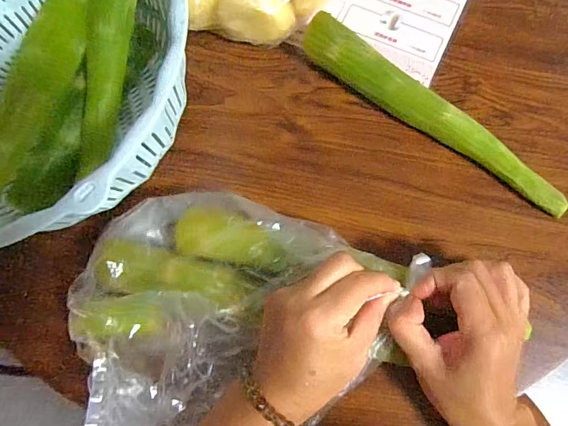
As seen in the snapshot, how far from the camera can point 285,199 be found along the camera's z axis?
0.37 meters

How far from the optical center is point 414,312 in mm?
279

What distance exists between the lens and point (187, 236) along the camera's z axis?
1.079ft

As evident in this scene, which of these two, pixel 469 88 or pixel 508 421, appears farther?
pixel 469 88

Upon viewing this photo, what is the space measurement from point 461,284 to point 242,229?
0.16 meters

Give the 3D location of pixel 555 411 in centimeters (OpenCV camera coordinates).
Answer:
(69.7, 51.0, 98.9)

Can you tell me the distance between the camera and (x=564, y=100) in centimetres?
36.3

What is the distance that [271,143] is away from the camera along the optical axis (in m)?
0.38

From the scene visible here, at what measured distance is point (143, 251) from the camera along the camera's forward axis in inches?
12.91

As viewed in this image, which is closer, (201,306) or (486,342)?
(486,342)

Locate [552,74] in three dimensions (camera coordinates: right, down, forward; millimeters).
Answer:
(258, -134, 372)

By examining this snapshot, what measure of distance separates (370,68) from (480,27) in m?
0.14

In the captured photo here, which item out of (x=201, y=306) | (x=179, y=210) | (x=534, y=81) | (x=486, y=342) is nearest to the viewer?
(x=486, y=342)

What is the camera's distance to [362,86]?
14.02 inches

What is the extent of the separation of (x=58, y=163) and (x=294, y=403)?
10.75 inches

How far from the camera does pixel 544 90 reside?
36.8 centimetres

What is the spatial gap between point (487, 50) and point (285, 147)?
0.718 ft

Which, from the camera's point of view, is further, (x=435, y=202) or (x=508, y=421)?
(x=435, y=202)

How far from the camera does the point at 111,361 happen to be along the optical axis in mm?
292

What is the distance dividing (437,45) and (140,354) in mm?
367

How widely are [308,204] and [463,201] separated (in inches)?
5.27

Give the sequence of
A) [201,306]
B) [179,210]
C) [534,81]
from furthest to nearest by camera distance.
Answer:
[534,81]
[179,210]
[201,306]

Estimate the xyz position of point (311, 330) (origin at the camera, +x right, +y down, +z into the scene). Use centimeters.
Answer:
(1.7, 7.0, 24.5)
